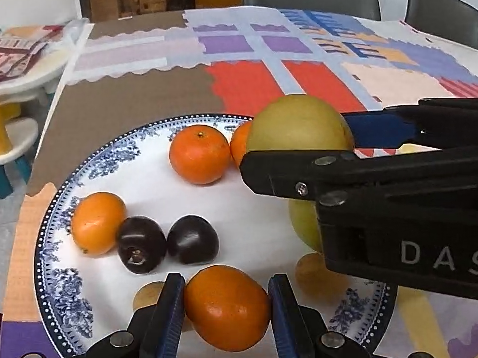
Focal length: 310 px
Sliding the blue-and-white plate at (64, 295) straight sideways out of the frame, which way is the longer trip, right or left? right
Suppose a robot must pull the blue-and-white plate at (64, 295), not push it, so it ends up further off-centre in the image. Which side of the blue-and-white plate at (64, 295) should the gripper hold, right or left? left
